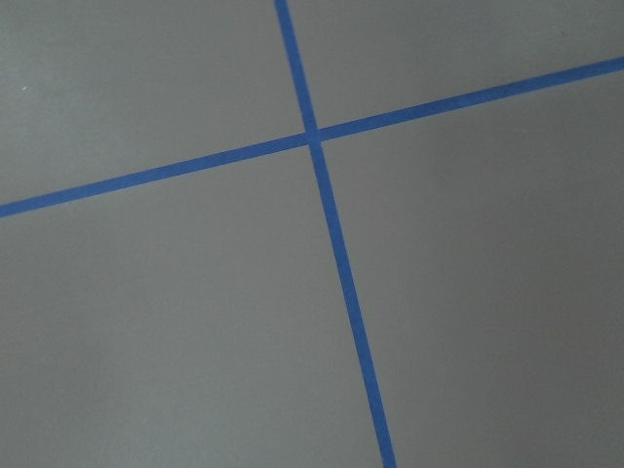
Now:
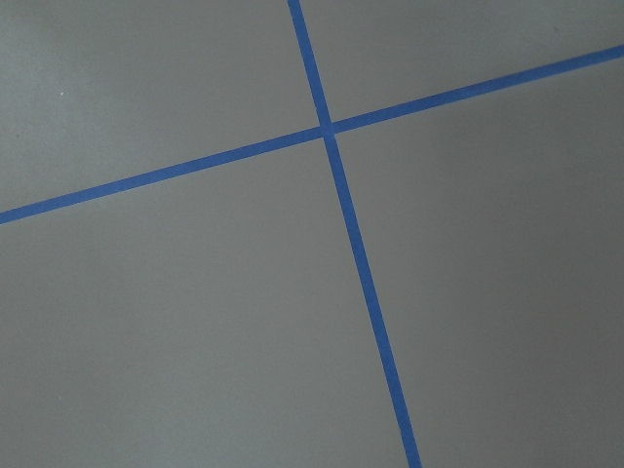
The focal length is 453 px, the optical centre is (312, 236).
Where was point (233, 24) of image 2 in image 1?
[213, 17]
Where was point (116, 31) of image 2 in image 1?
[85, 21]
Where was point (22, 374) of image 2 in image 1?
out of view
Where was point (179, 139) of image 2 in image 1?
[152, 142]
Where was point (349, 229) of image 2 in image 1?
[334, 245]
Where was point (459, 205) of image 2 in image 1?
[453, 223]
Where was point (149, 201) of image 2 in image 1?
[118, 208]
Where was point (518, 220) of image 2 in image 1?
[515, 241]
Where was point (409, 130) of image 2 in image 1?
[402, 139]
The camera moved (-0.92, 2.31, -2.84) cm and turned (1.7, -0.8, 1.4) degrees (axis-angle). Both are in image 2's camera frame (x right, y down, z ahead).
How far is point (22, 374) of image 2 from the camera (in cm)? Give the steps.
Same point in image 1: out of view, so can't triangulate
Depth by eye ~ 39.4 cm
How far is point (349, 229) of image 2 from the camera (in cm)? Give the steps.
Same point in image 1: (334, 245)
Lens distortion: small
With the camera's turn undone = (334, 245) rotated by (-1.7, 0.8, -1.4) degrees = (341, 258)
Parallax in y = 258 - 229 = 29 px
Pixels from centre = 258 - 236 = 22 px
Depth = (focal length * move down - pixels from centre * move ahead) / parallax = (453 * 2.31 - 22 * (-2.84)) / 29 = (1046.43 - (-62.48)) / 29 = 1108.91 / 29 = 38.2 cm
